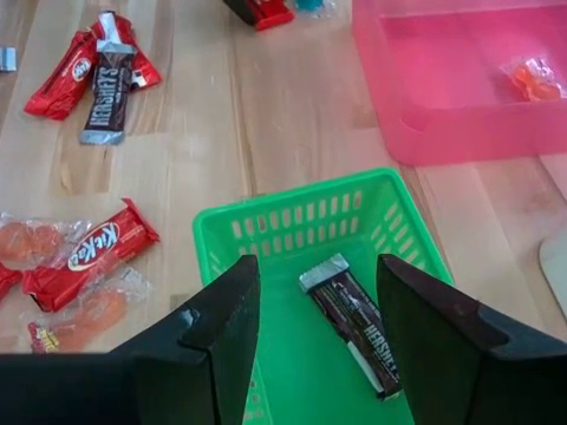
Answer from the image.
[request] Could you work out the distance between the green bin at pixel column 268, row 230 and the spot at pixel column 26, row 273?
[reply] Close to 15.1 cm.
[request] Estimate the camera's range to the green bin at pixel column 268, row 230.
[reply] Depth: 21.8 cm.
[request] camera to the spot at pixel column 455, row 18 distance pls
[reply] It's roughly 35.4 cm from the lens.
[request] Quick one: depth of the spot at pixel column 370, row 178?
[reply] Somewhere near 20.7 cm.
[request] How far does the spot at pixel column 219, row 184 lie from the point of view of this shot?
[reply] Its depth is about 27.3 cm.
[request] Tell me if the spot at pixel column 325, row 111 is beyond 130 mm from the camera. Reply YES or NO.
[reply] YES.
